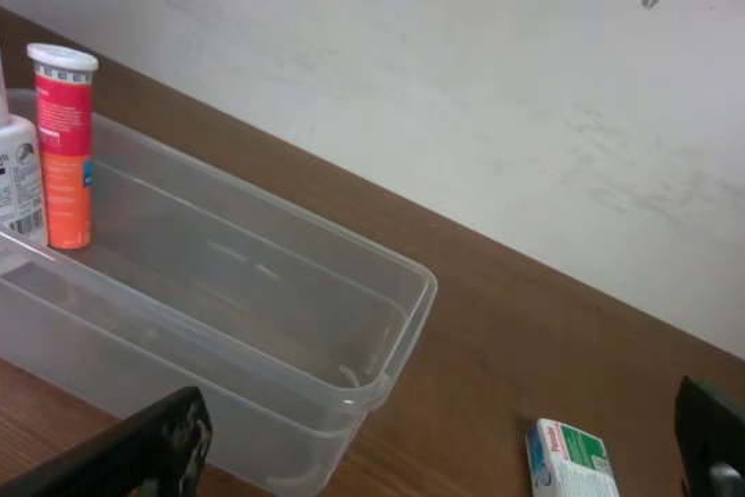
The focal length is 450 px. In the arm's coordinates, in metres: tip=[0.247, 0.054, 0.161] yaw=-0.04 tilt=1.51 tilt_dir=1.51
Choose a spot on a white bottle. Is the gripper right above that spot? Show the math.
White bottle: pixel (15, 192)
Where the gripper would land: below the picture
Gap right in the picture ~ -0.230 m
Gap up in the picture ~ 0.187 m
Picture right, in the arm's axes = (cos(yaw), sin(yaw)) = (cos(-0.04), sin(-0.04)) = (0.999, -0.040)
Picture up, in the arm's axes = (-sin(yaw), cos(yaw)) = (0.040, 0.999)
Move = gap right * picture right + gap up * picture up = -0.230 * (0.999, -0.040) + 0.187 * (0.040, 0.999) = (-0.222, 0.196) m
New position = tip + move = (0.247, 0.054) + (-0.222, 0.196) = (0.025, 0.250) m
Distance to move = sqrt((-0.222)**2 + 0.196**2) = 0.296 m
Lined up (within 0.02 m)? 0.296 >= 0.02, so no
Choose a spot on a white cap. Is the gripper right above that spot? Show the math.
White cap: pixel (55, 55)
Where the gripper would land: below the picture
Gap right in the picture ~ -0.230 m
Gap up in the picture ~ 0.222 m
Picture right, in the arm's axes = (cos(yaw), sin(yaw)) = (cos(-0.04), sin(-0.04)) = (0.999, -0.040)
Picture up, in the arm's axes = (-sin(yaw), cos(yaw)) = (0.040, 0.999)
Move = gap right * picture right + gap up * picture up = -0.230 * (0.999, -0.040) + 0.222 * (0.040, 0.999) = (-0.221, 0.231) m
New position = tip + move = (0.247, 0.054) + (-0.221, 0.231) = (0.026, 0.285) m
Distance to move = sqrt((-0.221)**2 + 0.231**2) = 0.320 m
Lined up (within 0.02 m)? 0.320 >= 0.02, so no
